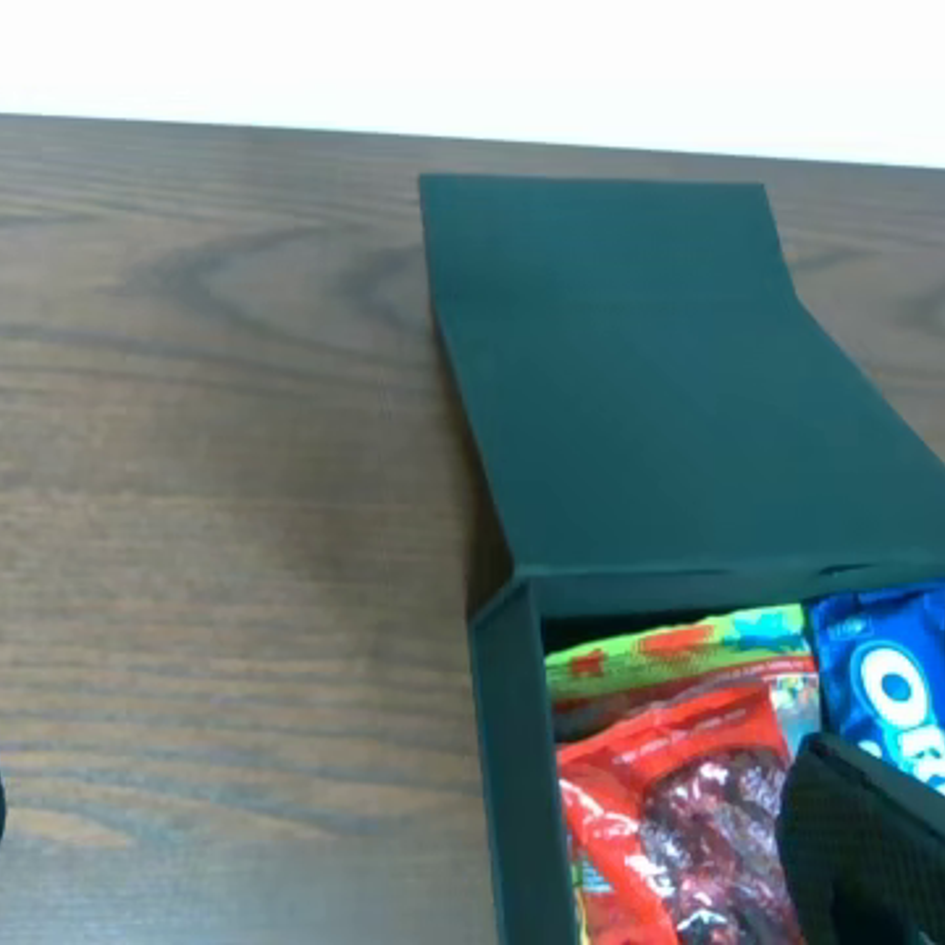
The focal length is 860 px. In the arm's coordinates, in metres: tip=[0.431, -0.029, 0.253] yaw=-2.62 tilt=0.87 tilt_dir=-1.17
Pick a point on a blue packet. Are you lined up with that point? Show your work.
Blue packet: at (883, 657)
Going straight down, the gripper lands at: (287, 821)
Offset right in the picture ≈ 0.232 m
Offset up in the picture ≈ 0.061 m
Picture right, in the arm's axes = (cos(yaw), sin(yaw)) = (cos(-2.62), sin(-2.62)) = (-0.867, -0.498)
Picture up, in the arm's axes = (-sin(yaw), cos(yaw)) = (0.498, -0.867)
Move = offset right × picture right + offset up × picture up = 0.232 × (-0.867, -0.498) + 0.061 × (0.498, -0.867) = (-0.171, -0.168) m
Goal = tip + move = (0.431, -0.029) + (-0.171, -0.168) = (0.260, -0.197) m
Distance to move = √((-0.171)² + (-0.168)²) = 0.240 m
Lined up (within 0.02 m)? 0.240 ≥ 0.02, so no
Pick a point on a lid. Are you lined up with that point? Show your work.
Lid: at (696, 447)
Going straight down, the gripper lands at: (287, 821)
Offset right in the picture ≈ 0.161 m
Offset up in the picture ≈ 0.145 m
Picture right, in the arm's axes = (cos(yaw), sin(yaw)) = (cos(-2.62), sin(-2.62)) = (-0.867, -0.498)
Picture up, in the arm's axes = (-sin(yaw), cos(yaw)) = (0.498, -0.867)
Move = offset right × picture right + offset up × picture up = 0.161 × (-0.867, -0.498) + 0.145 × (0.498, -0.867) = (-0.067, -0.206) m
Goal = tip + move = (0.431, -0.029) + (-0.067, -0.206) = (0.364, -0.235) m
Distance to move = √((-0.067)² + (-0.206)²) = 0.217 m
Lined up (within 0.02 m)? 0.217 ≥ 0.02, so no
